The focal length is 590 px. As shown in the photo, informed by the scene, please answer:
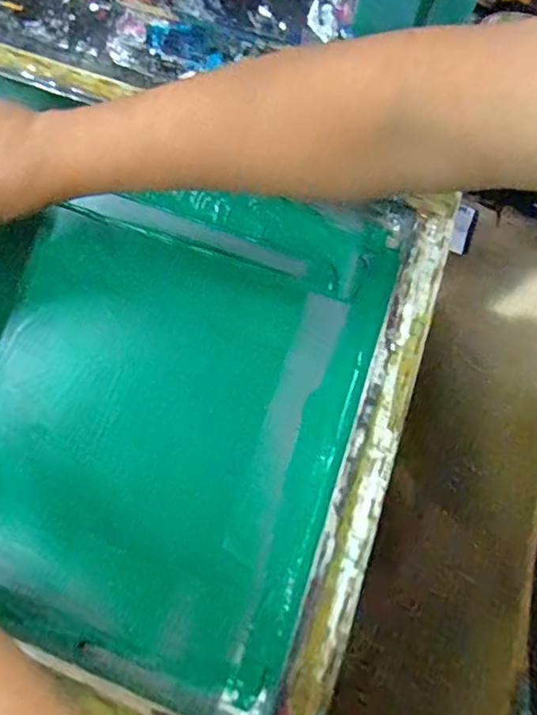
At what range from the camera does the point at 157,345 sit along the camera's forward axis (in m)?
0.456

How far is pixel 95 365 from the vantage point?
448 millimetres

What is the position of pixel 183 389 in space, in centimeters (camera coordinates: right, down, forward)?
(-6.4, 2.0, 45.4)

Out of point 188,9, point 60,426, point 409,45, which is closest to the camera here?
point 409,45

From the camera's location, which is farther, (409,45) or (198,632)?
(198,632)

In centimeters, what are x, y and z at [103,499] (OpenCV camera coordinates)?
(-11.4, 9.3, 42.9)

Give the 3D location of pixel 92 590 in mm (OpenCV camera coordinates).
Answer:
(-113, 143, 409)

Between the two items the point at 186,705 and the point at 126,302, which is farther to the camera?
the point at 126,302

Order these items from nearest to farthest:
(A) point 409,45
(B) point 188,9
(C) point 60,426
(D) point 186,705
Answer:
1. (A) point 409,45
2. (D) point 186,705
3. (C) point 60,426
4. (B) point 188,9

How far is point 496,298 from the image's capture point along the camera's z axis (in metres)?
0.645

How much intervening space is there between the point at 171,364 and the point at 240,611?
16.9cm

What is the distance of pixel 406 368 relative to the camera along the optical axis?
0.407 meters

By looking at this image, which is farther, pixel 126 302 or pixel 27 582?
pixel 126 302

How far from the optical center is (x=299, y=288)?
45.5 cm

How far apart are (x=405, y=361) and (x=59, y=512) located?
0.255m

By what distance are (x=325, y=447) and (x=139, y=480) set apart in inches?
5.26

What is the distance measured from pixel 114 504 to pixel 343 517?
0.158 meters

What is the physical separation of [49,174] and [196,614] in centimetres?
29.4

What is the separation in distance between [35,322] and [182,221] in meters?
0.136

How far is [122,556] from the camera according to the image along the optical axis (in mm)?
419

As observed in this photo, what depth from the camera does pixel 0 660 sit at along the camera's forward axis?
0.277 meters

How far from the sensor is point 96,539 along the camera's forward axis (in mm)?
420

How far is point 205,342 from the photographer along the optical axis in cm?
45.8
